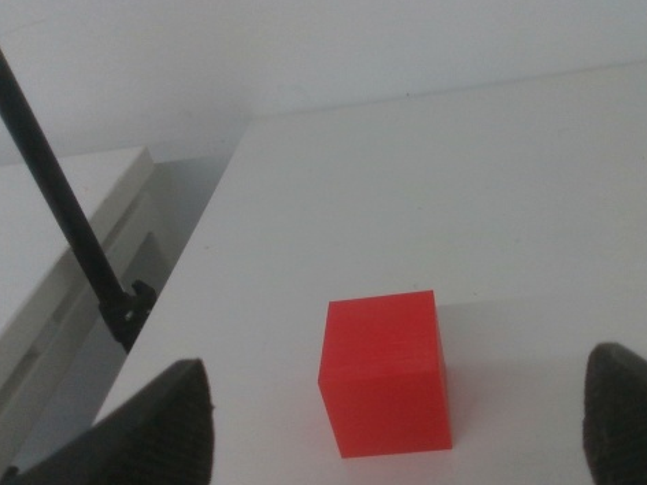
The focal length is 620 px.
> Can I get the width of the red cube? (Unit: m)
~0.052 m
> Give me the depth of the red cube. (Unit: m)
~0.250 m
